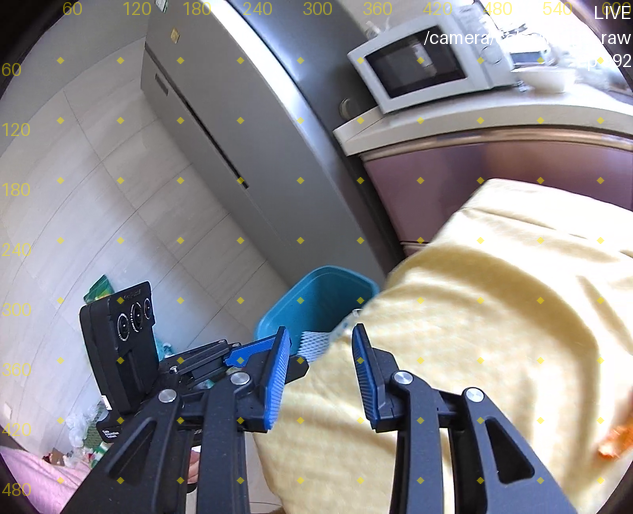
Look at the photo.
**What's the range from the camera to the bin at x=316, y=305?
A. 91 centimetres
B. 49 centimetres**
B.

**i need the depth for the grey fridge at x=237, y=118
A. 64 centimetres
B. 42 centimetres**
A.

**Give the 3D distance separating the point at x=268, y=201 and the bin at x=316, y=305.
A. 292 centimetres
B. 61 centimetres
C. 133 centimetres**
B.

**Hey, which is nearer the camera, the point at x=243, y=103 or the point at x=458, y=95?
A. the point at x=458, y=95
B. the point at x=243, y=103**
A.

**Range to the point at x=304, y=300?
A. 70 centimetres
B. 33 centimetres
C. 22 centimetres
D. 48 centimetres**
D.

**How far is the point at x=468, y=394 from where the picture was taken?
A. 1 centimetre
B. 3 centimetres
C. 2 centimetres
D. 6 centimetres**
D.

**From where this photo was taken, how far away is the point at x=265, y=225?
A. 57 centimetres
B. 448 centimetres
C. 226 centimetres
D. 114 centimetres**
D.

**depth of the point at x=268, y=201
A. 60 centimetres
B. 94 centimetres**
B.

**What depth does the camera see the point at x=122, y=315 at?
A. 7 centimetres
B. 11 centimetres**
B.

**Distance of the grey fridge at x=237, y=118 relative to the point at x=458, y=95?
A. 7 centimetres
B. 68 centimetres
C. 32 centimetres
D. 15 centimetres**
B.

